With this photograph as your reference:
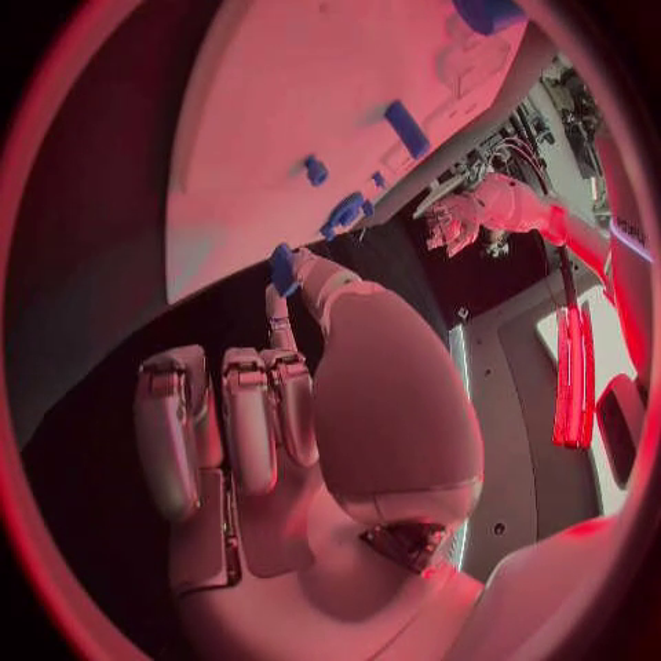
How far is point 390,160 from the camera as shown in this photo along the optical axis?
0.190 meters

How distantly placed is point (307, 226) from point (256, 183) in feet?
0.502

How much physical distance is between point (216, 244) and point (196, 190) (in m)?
0.071

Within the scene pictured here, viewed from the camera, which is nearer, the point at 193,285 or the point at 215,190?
the point at 215,190

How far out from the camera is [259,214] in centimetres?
13.9

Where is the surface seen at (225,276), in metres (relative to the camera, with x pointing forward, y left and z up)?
(0.184, 0.110, 0.046)

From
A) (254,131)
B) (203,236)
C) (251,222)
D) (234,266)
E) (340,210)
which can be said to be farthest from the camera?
(340,210)

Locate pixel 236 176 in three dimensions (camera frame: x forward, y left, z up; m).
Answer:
(0.076, 0.045, 0.062)

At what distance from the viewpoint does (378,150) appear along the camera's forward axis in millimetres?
165

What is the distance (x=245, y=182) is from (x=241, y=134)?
1.10 inches

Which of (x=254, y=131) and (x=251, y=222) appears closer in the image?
(x=254, y=131)

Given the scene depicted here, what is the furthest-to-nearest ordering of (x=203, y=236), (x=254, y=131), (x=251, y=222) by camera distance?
(x=251, y=222) > (x=203, y=236) > (x=254, y=131)

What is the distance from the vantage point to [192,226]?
9.5cm

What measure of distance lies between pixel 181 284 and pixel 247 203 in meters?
0.082

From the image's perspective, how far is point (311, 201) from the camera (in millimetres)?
183

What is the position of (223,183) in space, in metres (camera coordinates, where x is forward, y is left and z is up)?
(0.074, 0.051, 0.058)

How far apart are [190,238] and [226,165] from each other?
2.37 inches

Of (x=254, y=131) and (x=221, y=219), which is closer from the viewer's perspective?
(x=254, y=131)

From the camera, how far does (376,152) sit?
0.165m

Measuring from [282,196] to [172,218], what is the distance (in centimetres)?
9.0

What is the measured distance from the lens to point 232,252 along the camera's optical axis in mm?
157

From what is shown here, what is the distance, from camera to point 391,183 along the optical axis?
306mm

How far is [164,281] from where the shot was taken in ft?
0.381
